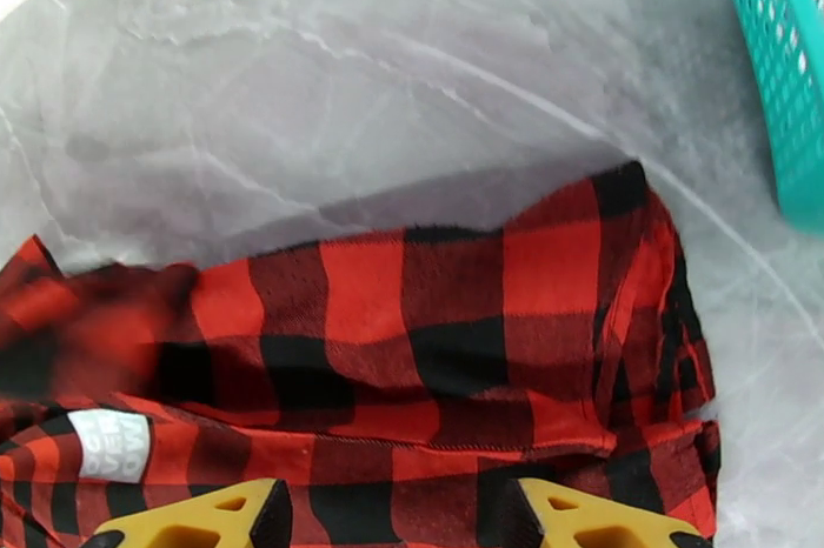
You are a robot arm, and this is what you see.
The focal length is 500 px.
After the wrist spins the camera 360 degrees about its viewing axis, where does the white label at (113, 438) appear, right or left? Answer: Left
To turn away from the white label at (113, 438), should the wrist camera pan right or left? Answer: Right
